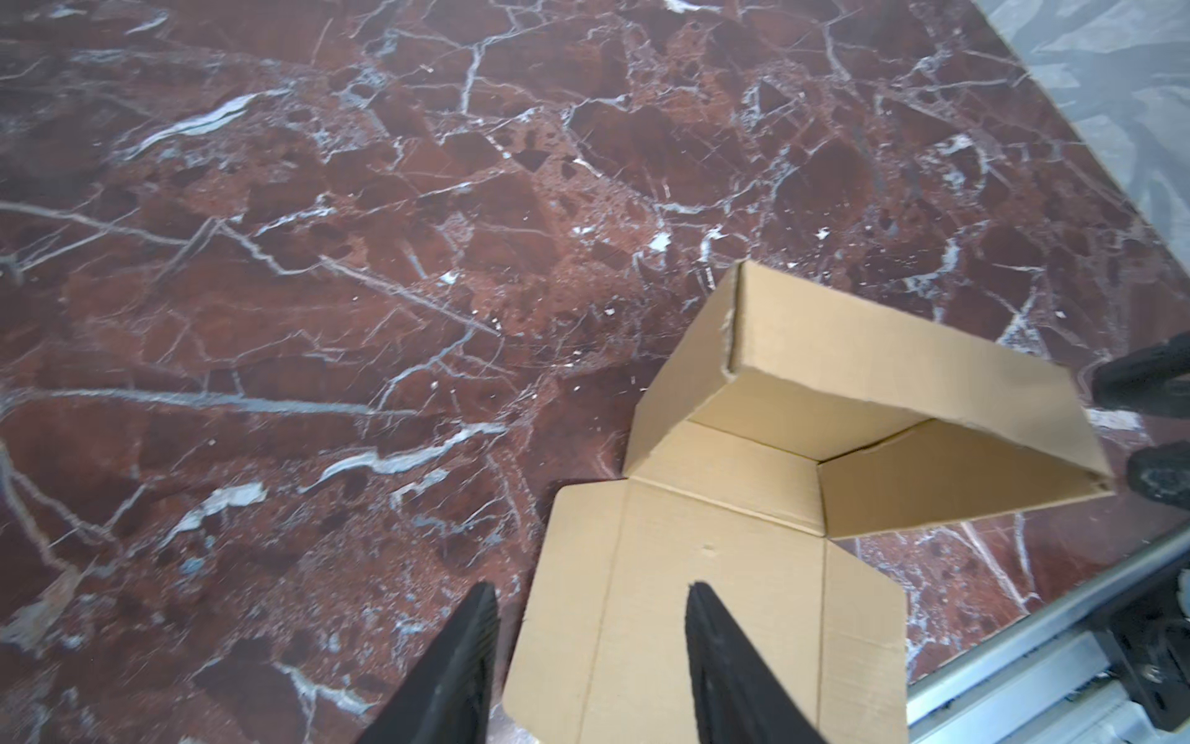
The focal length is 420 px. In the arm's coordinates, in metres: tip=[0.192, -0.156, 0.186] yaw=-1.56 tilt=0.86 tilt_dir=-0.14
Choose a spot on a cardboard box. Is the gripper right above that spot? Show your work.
Cardboard box: at (799, 471)
Going straight down, the gripper lands at: (543, 566)
Gap right in the image ≈ 0.184 m
Gap up in the image ≈ 0.058 m
Image right, in the arm's axes = (cos(yaw), sin(yaw)) = (cos(-1.56), sin(-1.56)) = (0.011, -1.000)
Image up, in the arm's axes = (-sin(yaw), cos(yaw)) = (1.000, 0.011)
Move = gap right · image right + gap up · image up = 0.184 · (0.011, -1.000) + 0.058 · (1.000, 0.011) = (0.060, -0.183) m
New position = tip + move = (0.192, -0.156) + (0.060, -0.183) = (0.252, -0.339) m
Distance to move = √(0.060² + (-0.183)²) = 0.193 m
Lined up (within 0.02 m)? 0.193 ≥ 0.02, so no
